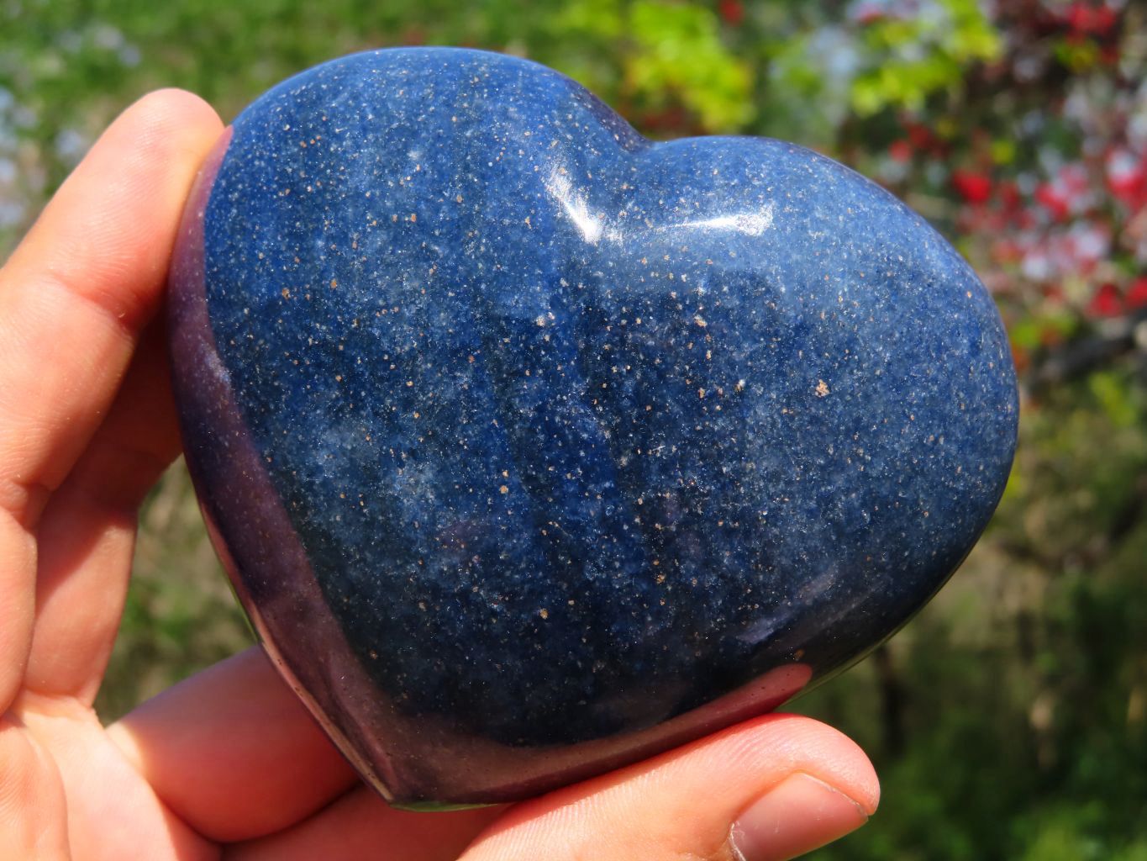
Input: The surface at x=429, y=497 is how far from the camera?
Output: 17.3 cm
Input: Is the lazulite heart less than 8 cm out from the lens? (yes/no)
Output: no
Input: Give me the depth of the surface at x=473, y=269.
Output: 17.3 cm
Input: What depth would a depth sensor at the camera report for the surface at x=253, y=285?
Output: 17.8 cm
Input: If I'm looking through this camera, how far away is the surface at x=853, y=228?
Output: 17.7 cm
